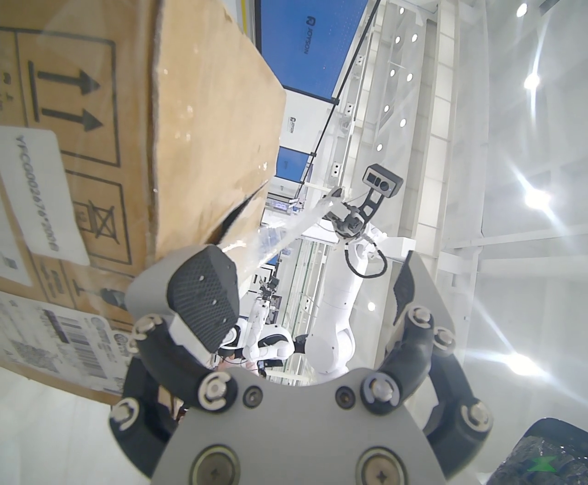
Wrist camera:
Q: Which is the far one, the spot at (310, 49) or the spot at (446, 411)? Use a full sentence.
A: Between the spot at (310, 49) and the spot at (446, 411), the object deeper in the scene is the spot at (310, 49).
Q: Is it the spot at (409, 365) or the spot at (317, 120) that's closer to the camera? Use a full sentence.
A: For the spot at (409, 365) versus the spot at (317, 120), closer to the camera is the spot at (409, 365).
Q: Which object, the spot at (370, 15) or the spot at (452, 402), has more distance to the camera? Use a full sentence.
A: Of the two, the spot at (370, 15) and the spot at (452, 402), the farther is the spot at (370, 15).
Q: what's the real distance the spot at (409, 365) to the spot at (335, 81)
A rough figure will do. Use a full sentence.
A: The spot at (409, 365) and the spot at (335, 81) sit about 3.2 meters from each other.
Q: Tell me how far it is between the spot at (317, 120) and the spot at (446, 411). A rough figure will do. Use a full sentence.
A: A string stretched from the spot at (317, 120) to the spot at (446, 411) would measure 3.7 meters.
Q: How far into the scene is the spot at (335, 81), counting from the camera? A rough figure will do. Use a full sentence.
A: In this image, the depth of the spot at (335, 81) is roughly 2.6 meters.
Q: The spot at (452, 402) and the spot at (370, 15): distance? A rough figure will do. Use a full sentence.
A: The real-world distance between the spot at (452, 402) and the spot at (370, 15) is approximately 2.8 meters.
